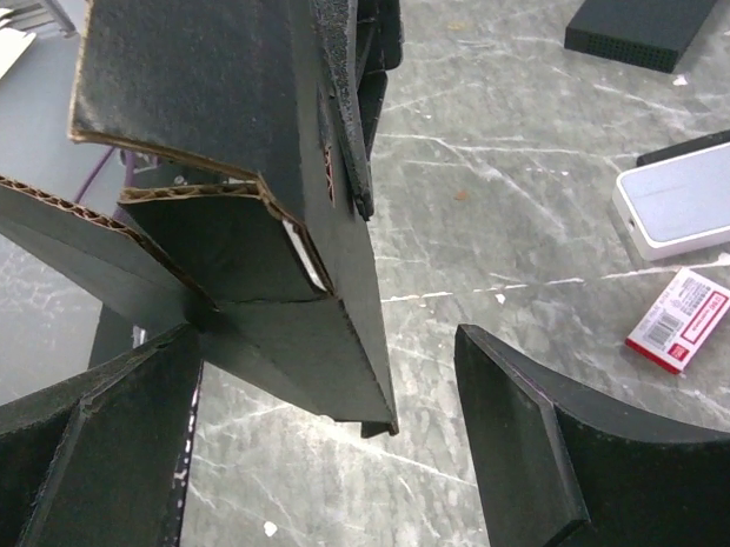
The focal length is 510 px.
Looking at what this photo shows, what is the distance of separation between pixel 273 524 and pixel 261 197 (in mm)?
363

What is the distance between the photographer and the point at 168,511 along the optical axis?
391 millimetres

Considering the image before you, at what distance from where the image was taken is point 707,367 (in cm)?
35.0

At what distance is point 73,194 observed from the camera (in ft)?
1.895

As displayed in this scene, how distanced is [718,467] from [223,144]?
6.2 centimetres

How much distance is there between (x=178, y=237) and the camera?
77mm

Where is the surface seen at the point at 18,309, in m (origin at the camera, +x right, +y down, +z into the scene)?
(-0.364, 0.038, 0.519)

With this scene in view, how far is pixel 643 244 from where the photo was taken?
15.17 inches

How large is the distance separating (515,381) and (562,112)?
0.437 metres

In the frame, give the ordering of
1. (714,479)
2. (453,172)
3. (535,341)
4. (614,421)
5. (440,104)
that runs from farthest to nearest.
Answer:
(440,104)
(453,172)
(535,341)
(614,421)
(714,479)

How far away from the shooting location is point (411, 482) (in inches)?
14.19

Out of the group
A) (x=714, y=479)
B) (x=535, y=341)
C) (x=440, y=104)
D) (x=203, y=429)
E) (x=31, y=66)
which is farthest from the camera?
(x=31, y=66)

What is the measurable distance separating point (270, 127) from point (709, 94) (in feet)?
1.651

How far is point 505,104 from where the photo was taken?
1.610ft

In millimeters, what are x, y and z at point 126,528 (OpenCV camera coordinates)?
(-47, 50, 98)

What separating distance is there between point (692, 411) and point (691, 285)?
0.086m

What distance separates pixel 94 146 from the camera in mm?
610

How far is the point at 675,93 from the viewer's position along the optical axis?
17.77 inches

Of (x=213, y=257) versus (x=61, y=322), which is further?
(x=61, y=322)

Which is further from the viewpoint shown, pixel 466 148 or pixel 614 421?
pixel 466 148

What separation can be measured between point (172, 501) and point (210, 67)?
1.344 feet

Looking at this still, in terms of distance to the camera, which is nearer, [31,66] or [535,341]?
[535,341]

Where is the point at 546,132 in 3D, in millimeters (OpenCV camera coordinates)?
(164, -128, 465)
